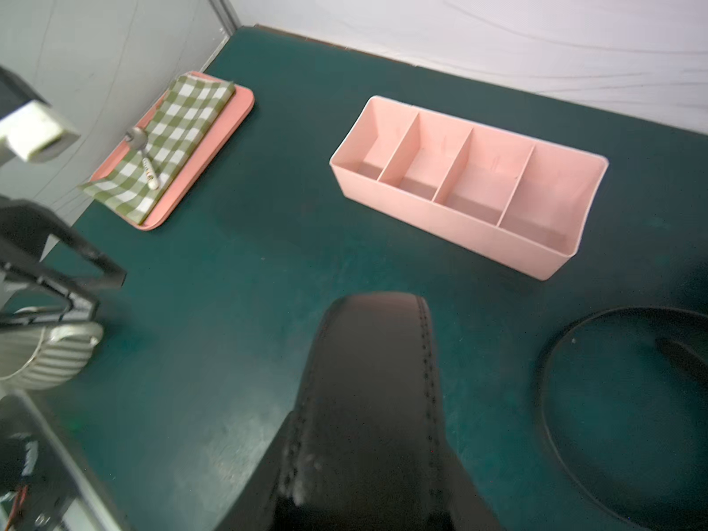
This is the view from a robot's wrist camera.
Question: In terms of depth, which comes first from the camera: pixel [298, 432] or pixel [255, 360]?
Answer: Pixel [298, 432].

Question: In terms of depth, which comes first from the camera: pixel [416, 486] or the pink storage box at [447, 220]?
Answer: Pixel [416, 486].

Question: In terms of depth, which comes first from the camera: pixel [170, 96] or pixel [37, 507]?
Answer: Pixel [37, 507].

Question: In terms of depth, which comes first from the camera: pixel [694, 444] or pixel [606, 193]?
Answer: Pixel [694, 444].

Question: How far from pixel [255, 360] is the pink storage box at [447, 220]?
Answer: 29.2 centimetres.

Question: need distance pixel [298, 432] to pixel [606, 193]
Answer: 46.4 centimetres.

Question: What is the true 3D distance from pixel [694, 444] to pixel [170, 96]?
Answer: 88.9 centimetres.

